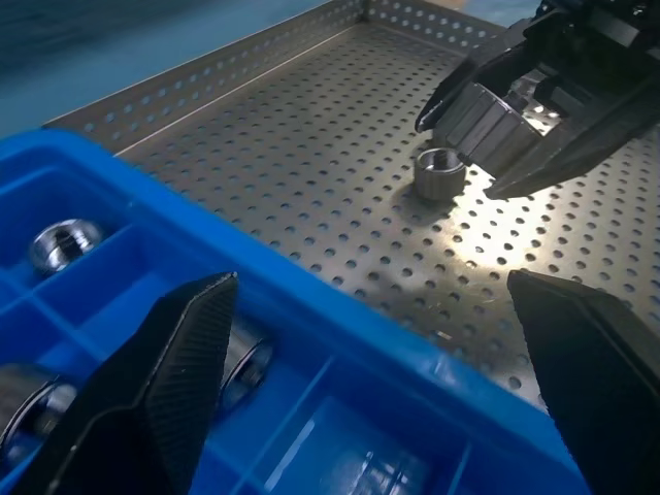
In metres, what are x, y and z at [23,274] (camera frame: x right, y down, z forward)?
(-0.154, 0.013, 0.200)

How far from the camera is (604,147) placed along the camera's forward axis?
0.137m

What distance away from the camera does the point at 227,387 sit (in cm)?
15.8

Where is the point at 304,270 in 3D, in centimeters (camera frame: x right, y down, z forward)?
(-1.0, 0.8, 15.7)

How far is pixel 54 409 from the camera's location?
0.145 metres

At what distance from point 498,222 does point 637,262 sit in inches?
3.70

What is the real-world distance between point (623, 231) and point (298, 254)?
9.18 inches

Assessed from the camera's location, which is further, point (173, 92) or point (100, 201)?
point (173, 92)

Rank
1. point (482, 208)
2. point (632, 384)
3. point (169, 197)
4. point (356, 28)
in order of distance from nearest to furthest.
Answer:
point (632, 384)
point (169, 197)
point (482, 208)
point (356, 28)

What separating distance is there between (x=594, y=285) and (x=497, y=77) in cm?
15.6

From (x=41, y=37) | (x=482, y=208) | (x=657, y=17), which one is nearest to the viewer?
(x=657, y=17)

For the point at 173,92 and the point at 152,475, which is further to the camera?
the point at 173,92

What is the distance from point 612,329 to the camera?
0.067 meters

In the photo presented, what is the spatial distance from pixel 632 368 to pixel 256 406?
14.8 cm

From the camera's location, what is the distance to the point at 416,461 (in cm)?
16.4

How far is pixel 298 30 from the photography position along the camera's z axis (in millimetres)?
422

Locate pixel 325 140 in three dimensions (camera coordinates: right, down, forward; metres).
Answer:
(-0.004, -0.090, 0.335)

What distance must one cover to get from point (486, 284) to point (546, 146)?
11.9 centimetres

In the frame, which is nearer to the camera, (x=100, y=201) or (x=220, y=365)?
(x=220, y=365)

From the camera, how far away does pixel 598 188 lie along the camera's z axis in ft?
1.044

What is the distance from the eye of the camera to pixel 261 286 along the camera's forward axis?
0.526 feet

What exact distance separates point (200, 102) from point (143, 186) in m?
0.191

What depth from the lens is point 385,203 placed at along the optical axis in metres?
0.291
